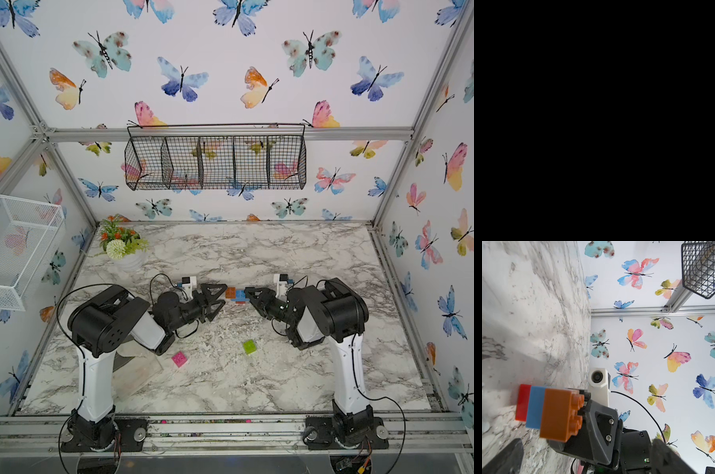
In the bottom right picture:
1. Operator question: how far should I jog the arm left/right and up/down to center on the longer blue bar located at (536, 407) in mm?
Left: 39 millimeters, then up: 7 millimeters
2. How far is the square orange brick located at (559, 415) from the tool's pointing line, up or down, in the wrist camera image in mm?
Up: 17 millimeters
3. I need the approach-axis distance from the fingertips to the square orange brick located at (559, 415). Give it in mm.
7 millimeters
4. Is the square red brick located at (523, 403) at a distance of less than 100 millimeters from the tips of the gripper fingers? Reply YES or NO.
YES
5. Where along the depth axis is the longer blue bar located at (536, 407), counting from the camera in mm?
113 millimeters
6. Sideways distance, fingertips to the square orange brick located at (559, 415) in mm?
Left: 17 millimeters
